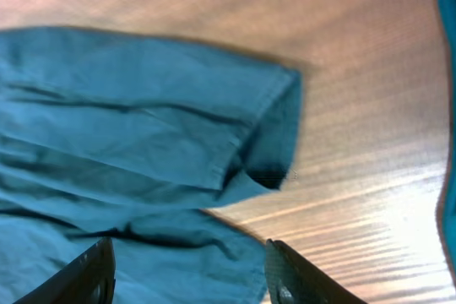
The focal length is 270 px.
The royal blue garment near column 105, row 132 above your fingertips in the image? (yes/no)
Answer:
Yes
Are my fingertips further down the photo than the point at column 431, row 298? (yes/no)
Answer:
No
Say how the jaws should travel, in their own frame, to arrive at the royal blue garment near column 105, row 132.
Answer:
Left by 10.8 centimeters; down by 4.2 centimeters; forward by 23.0 centimeters
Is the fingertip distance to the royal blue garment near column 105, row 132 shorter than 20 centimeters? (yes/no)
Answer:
No
